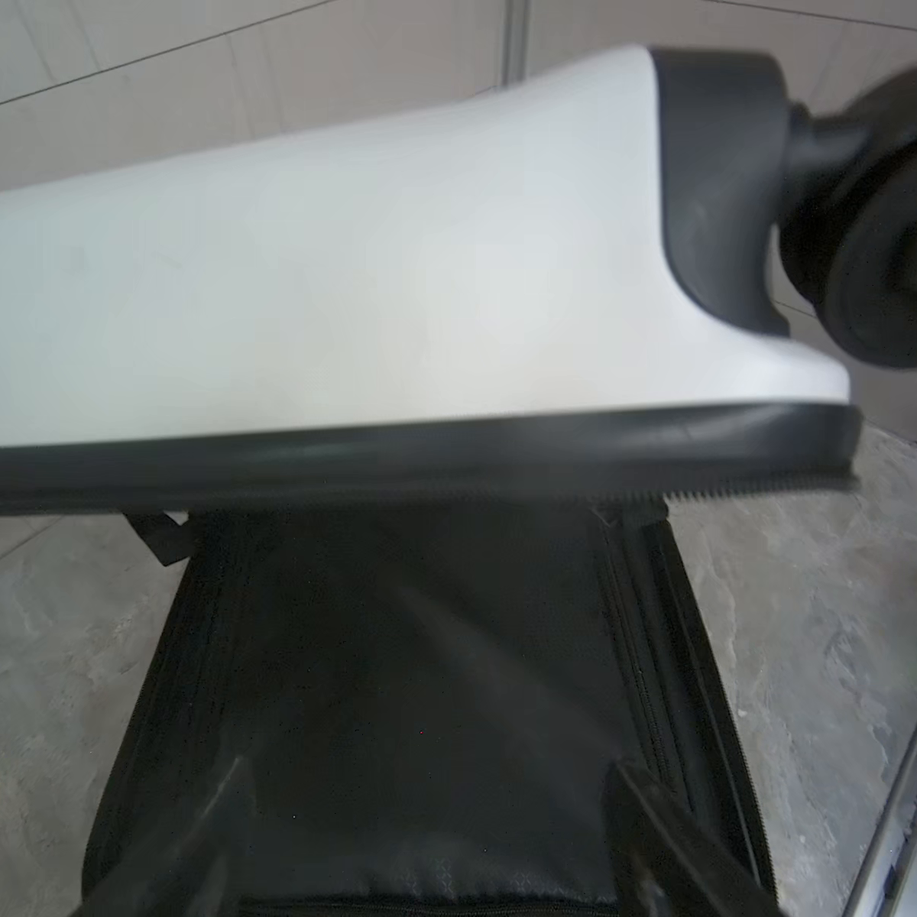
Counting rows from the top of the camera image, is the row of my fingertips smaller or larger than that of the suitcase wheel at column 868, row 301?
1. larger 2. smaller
1
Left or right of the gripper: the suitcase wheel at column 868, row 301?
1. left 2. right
2
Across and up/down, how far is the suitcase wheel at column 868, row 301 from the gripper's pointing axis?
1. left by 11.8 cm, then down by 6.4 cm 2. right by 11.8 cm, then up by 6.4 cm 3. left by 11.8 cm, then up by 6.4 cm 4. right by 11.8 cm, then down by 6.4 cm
2
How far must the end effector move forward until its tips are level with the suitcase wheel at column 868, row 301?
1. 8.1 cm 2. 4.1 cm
1
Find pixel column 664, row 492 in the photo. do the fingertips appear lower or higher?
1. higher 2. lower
2
